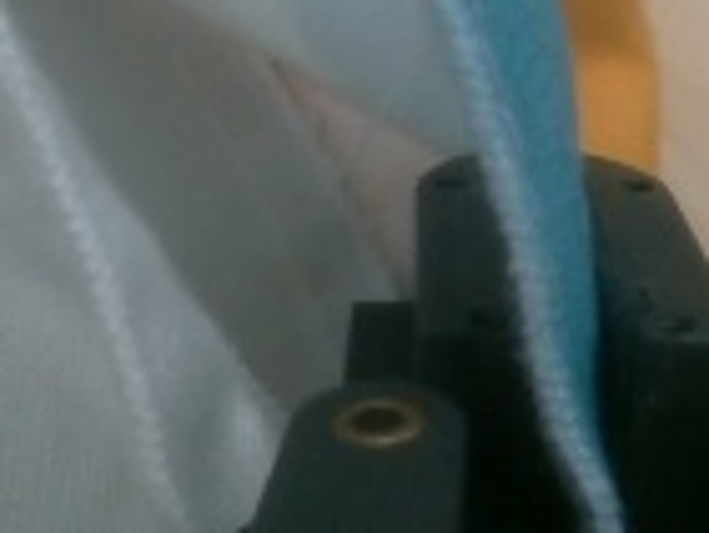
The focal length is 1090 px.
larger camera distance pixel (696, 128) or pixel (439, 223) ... pixel (696, 128)
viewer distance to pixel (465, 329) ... 79 mm
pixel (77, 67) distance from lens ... 170 mm
